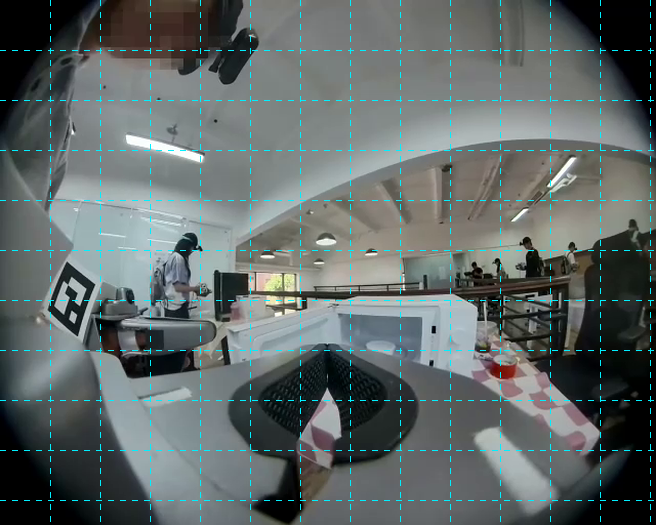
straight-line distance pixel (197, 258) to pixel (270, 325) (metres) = 3.3
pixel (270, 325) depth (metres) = 0.3
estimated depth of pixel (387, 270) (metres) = 5.8
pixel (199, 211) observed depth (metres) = 2.5
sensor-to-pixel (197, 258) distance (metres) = 2.5
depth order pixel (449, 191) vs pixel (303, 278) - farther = pixel (303, 278)
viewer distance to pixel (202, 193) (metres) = 2.5
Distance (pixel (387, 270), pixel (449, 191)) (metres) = 3.5
